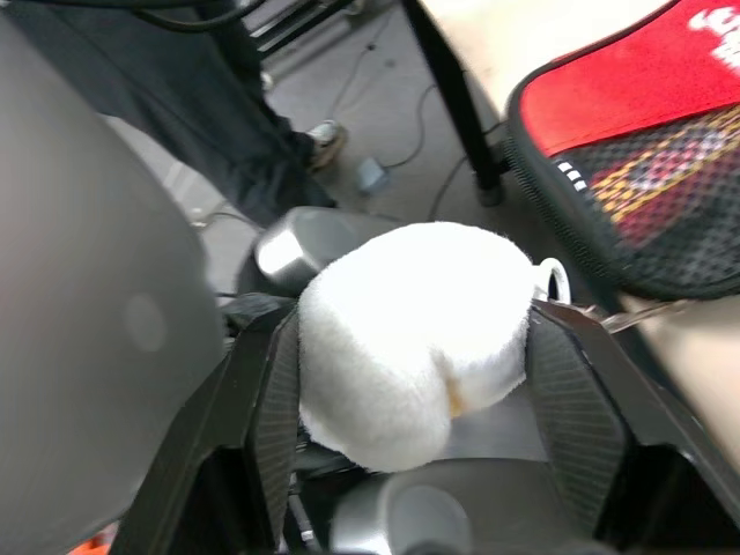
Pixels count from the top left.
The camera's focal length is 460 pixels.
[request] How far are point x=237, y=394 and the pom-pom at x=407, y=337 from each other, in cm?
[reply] Approximately 3.4cm
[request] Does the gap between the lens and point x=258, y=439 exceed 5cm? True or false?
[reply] True
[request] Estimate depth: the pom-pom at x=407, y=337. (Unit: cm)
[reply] Approximately 8.9cm
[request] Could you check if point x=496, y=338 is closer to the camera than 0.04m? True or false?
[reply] False
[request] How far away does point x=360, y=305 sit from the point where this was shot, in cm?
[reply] Approximately 9.2cm
